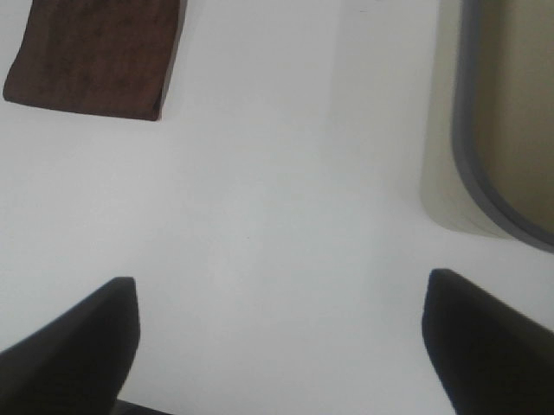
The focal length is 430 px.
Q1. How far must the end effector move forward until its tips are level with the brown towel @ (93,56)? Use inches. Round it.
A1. 15 in

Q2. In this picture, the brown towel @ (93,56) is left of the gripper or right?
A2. left

